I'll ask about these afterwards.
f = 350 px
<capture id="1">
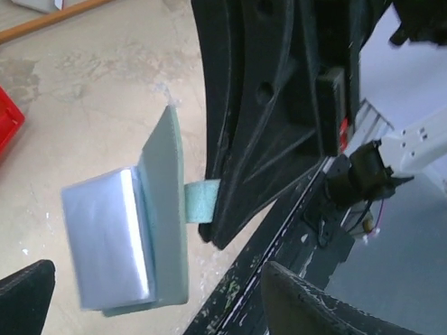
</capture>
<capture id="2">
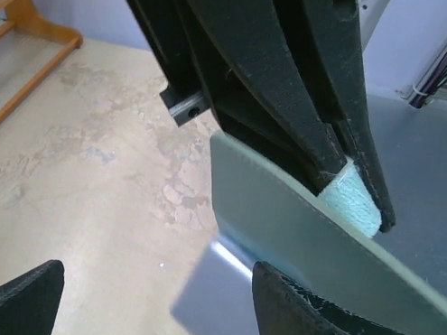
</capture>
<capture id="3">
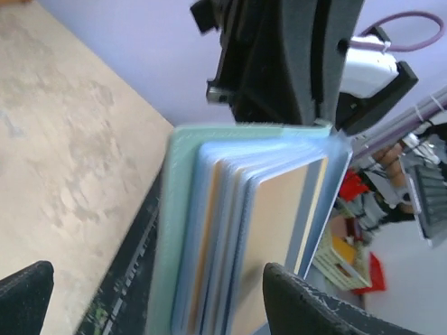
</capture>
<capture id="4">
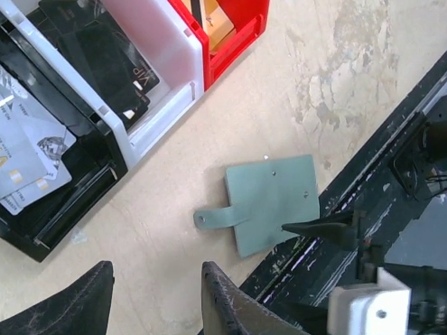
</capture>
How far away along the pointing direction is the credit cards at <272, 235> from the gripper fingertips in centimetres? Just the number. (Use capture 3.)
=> 0.8
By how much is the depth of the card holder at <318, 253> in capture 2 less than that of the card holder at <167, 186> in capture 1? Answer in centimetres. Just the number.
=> 7.0
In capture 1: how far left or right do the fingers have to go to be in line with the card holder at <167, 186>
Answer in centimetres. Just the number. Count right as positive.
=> +0.3
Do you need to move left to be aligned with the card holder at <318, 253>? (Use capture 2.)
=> no
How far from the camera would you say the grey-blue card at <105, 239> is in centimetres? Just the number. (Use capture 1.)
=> 22.8
